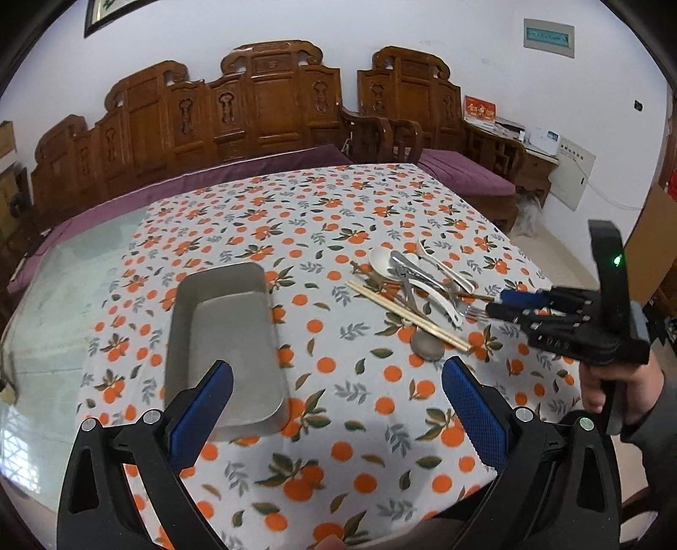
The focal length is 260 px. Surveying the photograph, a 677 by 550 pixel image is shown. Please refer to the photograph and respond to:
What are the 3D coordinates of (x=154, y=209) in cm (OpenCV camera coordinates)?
(-51.3, -21.9, 57.0)

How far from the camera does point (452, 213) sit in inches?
21.53

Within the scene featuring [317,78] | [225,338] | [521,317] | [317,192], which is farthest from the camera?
[317,78]

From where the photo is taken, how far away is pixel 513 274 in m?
0.407

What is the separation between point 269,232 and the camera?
47.2 cm

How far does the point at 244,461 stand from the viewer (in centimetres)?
20.4

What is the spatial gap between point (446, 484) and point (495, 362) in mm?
169

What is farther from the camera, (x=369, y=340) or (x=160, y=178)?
(x=160, y=178)

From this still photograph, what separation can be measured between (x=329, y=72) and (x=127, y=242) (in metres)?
1.245

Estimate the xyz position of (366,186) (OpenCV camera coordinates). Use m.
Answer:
(0.073, -0.257, 0.624)

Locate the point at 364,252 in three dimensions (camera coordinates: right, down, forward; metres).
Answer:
(0.044, -0.060, 0.433)

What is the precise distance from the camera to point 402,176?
2.283ft

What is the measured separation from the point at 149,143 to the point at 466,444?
1.616 m

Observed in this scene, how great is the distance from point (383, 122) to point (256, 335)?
81.6 centimetres

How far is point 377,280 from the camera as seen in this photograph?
38.5 centimetres

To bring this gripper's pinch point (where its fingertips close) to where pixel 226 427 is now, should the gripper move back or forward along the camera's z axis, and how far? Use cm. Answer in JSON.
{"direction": "forward", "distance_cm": 6.5}

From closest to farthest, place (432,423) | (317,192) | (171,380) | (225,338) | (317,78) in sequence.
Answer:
(171,380), (432,423), (225,338), (317,192), (317,78)

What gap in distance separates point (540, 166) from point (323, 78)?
1.394 meters

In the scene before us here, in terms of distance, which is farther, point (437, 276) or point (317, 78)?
point (317, 78)

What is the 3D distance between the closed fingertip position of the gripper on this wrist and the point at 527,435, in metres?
0.097

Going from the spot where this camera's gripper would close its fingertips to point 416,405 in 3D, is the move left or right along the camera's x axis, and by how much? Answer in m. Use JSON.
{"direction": "right", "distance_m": 0.085}

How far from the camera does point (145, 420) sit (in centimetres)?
6.1

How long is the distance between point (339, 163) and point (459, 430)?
1.099 m

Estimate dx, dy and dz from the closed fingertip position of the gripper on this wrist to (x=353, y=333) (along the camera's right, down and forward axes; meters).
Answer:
(0.020, 0.022, 0.189)

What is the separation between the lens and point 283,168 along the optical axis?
103.3cm

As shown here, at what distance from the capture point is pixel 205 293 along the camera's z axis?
33.6cm

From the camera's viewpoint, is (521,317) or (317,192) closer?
(521,317)
